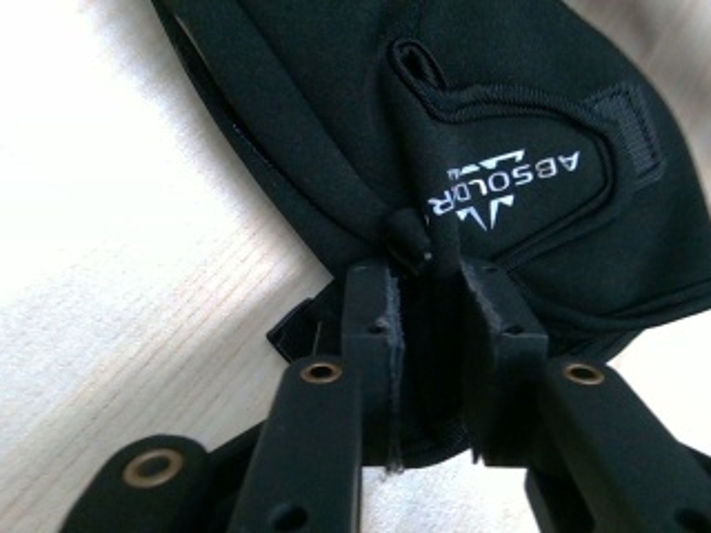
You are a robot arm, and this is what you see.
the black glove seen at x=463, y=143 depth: 12 cm.
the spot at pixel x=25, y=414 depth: 9 cm.
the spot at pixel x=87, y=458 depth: 9 cm.
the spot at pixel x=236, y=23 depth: 9 cm.
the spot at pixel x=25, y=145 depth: 10 cm.
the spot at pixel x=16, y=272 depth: 9 cm.
